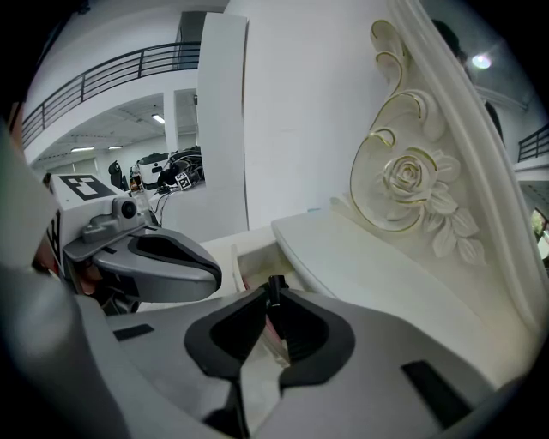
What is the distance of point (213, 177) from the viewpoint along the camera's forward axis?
712mm

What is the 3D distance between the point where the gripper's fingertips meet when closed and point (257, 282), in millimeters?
87

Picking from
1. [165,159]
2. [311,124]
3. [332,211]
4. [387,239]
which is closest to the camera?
[387,239]

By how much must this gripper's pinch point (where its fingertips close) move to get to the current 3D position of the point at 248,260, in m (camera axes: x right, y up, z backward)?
(-0.029, 0.003, -0.065)

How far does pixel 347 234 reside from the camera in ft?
0.570

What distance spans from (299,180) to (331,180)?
11.3 cm

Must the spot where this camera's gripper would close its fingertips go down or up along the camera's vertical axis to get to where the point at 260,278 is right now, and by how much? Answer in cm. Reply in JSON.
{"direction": "down", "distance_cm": 3.0}

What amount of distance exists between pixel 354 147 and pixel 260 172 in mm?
453

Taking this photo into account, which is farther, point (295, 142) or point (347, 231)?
point (295, 142)

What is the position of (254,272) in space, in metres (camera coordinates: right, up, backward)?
(-0.030, -0.072, -0.185)

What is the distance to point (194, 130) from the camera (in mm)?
2959

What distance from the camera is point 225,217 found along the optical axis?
867mm

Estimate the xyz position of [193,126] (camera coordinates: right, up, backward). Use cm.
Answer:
(-234.2, 282.4, -286.0)

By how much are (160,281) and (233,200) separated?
2.691ft

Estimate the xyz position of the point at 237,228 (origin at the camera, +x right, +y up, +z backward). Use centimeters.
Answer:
(-28.0, -3.4, -94.8)

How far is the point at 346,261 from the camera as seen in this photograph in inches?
5.09

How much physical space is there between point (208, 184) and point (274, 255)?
0.722 meters

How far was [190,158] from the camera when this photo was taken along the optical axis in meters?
0.736

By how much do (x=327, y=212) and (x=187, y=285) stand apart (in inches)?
9.15

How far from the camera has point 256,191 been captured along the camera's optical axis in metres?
0.675

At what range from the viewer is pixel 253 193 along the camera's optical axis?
0.737 m

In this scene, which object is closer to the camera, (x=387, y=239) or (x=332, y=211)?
(x=387, y=239)

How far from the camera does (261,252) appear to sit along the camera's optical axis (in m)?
0.178

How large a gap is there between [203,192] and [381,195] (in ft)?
2.737

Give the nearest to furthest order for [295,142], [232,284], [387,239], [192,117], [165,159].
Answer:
1. [387,239]
2. [232,284]
3. [295,142]
4. [165,159]
5. [192,117]

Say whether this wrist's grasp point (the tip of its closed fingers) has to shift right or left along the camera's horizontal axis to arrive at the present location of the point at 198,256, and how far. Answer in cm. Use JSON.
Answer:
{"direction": "left", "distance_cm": 6.0}

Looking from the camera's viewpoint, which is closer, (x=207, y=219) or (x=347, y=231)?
(x=347, y=231)
